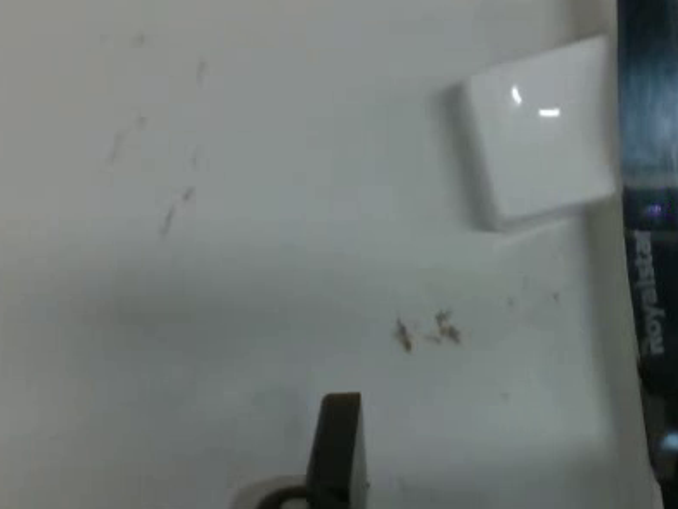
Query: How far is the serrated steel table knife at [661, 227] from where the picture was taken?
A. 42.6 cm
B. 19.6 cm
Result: B
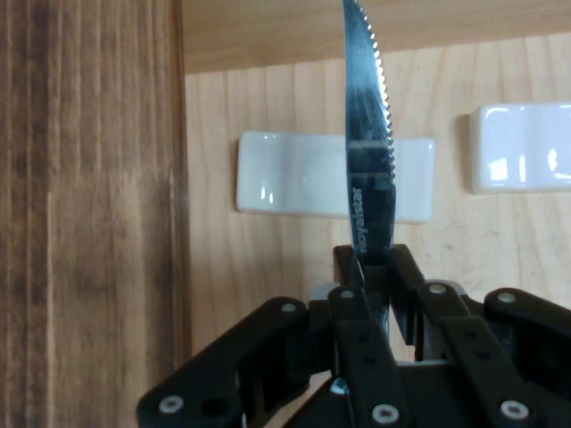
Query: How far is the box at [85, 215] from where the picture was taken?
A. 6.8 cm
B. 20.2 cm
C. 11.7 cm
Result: B
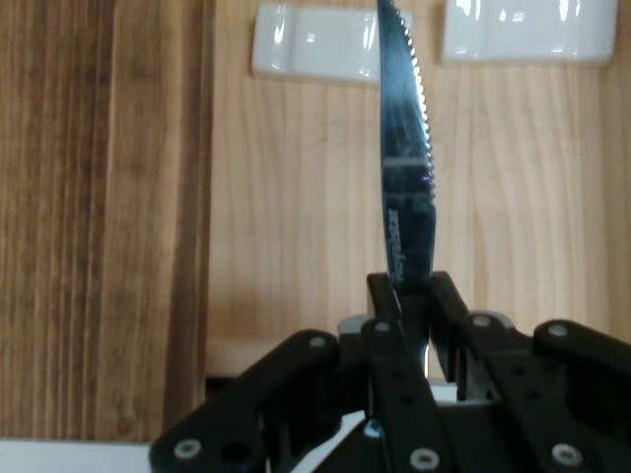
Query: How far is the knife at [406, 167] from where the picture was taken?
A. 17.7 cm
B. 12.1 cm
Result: A
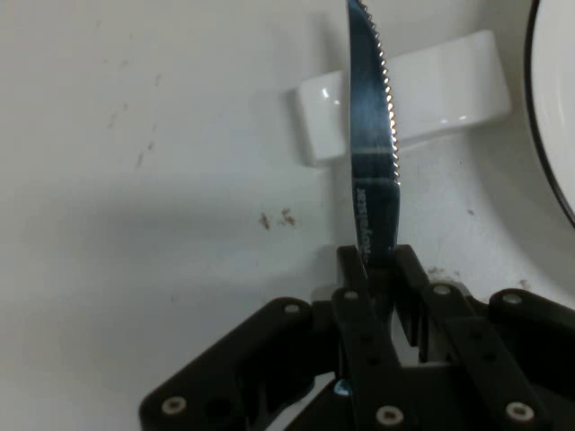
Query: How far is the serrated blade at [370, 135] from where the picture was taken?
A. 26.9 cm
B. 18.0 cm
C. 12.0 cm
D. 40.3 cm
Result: B
